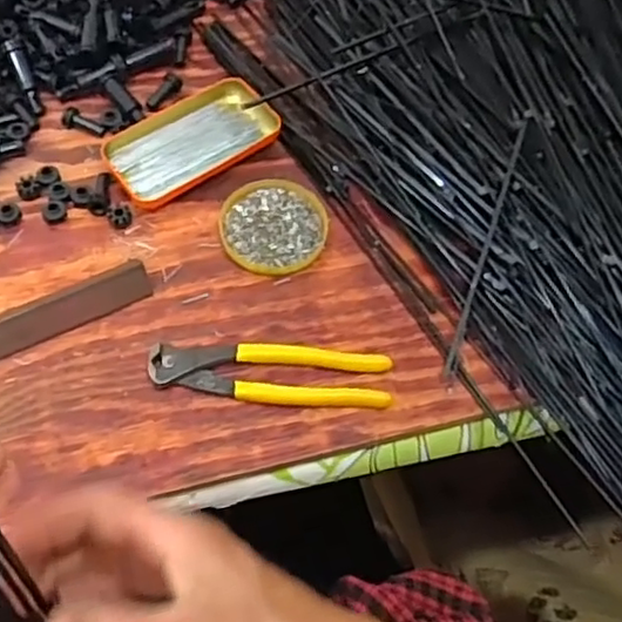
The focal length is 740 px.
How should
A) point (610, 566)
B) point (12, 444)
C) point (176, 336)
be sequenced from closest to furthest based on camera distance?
1. point (12, 444)
2. point (176, 336)
3. point (610, 566)

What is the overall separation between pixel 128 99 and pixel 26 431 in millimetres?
303

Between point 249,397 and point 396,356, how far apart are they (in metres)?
0.112

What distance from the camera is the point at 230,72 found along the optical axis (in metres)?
0.675

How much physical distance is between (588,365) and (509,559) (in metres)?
0.620

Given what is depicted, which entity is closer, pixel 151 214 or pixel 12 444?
pixel 12 444

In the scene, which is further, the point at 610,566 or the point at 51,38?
the point at 610,566

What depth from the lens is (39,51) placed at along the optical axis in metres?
0.623

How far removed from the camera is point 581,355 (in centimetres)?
54.5

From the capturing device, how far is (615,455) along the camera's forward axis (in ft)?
1.719

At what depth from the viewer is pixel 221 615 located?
0.301 m

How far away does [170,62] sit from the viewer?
0.659 m

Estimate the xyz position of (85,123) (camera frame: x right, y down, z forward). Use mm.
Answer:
(-197, -163, 615)

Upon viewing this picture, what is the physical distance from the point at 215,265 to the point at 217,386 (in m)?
0.103

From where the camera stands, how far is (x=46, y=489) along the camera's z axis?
0.472m

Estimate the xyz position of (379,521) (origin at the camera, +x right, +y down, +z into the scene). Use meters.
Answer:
(0.099, 0.315, 1.152)

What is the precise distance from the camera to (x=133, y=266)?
53.7cm

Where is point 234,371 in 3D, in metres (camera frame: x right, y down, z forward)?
(-0.055, 0.042, 0.519)

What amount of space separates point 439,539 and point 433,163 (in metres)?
0.760

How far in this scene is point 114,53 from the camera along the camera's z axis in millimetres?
640

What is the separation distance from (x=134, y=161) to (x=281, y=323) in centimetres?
19.4

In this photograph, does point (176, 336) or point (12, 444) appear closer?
point (12, 444)

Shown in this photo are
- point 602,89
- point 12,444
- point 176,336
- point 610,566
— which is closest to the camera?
point 12,444
